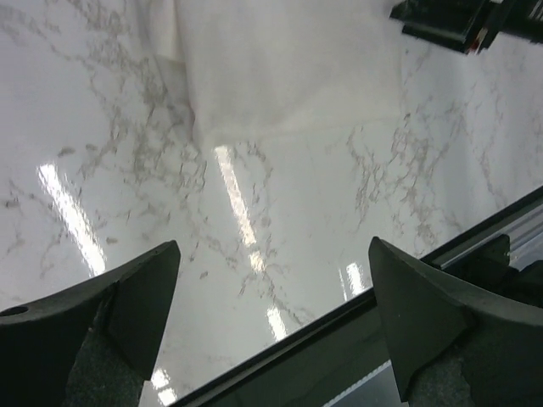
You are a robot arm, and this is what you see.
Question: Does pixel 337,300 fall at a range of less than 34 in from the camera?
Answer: Yes

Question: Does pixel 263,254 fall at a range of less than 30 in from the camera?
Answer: Yes

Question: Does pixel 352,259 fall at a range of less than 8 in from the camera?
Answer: No

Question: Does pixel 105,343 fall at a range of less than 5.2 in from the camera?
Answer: Yes

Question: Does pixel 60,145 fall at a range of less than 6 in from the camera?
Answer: No

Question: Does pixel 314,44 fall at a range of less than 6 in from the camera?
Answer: No

